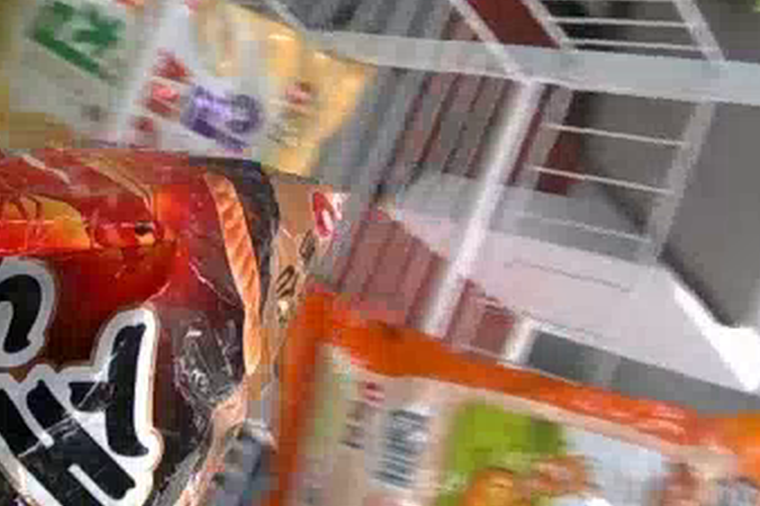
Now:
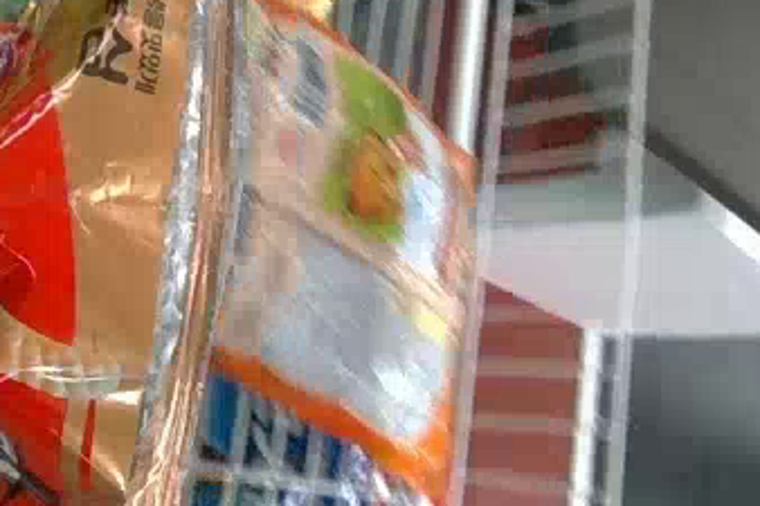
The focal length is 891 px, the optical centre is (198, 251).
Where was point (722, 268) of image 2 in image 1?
[661, 318]
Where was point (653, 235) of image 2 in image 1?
[607, 274]
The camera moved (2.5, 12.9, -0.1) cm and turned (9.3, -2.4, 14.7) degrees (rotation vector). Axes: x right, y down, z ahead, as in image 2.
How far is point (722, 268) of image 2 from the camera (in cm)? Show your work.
Same point in image 1: (661, 318)
Lens distortion: small
With the camera's turn undone = (661, 318) rotated by (-9.3, 2.4, -14.7) degrees = (737, 337)
Disparity in y = 337 - 268 = 69 px
Pixels from centre = 337 - 251 = 86 px
Depth = (focal length · move down - pixels from centre · move ahead) / disparity = (891 · 12.9 - 86 · (-0.1)) / 69 = (11493.9 - (-8.6)) / 69 = 11502.5 / 69 = 166.7 cm
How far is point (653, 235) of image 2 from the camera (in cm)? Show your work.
Same point in image 1: (607, 274)
Lens distortion: small
With the camera's turn undone = (607, 274) rotated by (-9.3, 2.4, -14.7) degrees = (667, 307)
Disparity in y = 307 - 235 = 72 px
Pixels from centre = 307 - 251 = 56 px
Depth = (focal length · move down - pixels from centre · move ahead) / disparity = (891 · 12.9 - 56 · (-0.1)) / 72 = (11493.9 - (-5.6)) / 72 = 11499.5 / 72 = 159.7 cm
